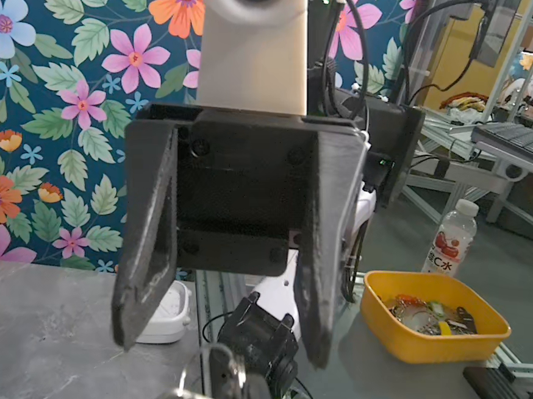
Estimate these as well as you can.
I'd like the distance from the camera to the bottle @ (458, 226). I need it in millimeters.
approx. 839 mm

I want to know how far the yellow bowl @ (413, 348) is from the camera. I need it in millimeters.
approx. 642 mm

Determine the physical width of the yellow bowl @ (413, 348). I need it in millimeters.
approx. 257 mm

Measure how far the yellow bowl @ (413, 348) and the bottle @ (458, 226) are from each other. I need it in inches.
approx. 12.0 in

